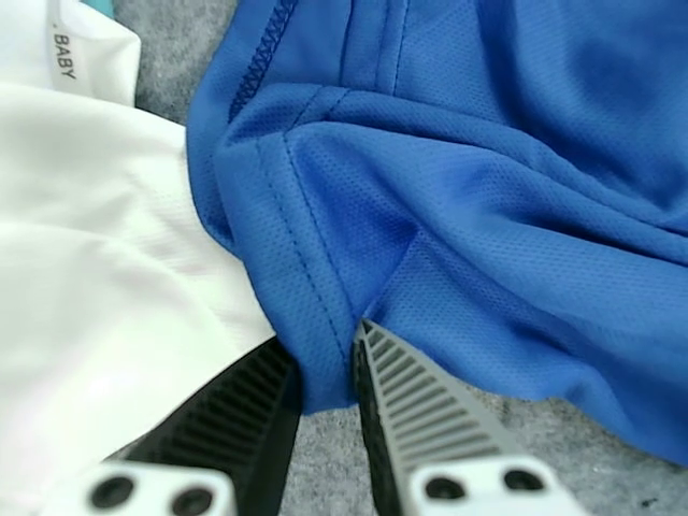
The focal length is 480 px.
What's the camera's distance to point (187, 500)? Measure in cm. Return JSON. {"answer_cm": 7.1}
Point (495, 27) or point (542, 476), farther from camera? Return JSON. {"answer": "point (495, 27)"}
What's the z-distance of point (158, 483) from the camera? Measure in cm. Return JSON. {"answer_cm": 7.3}
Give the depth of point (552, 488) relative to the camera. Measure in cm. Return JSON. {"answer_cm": 7.2}
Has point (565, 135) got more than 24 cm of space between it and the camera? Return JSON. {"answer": false}
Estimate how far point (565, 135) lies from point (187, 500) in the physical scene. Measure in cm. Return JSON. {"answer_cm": 12.9}
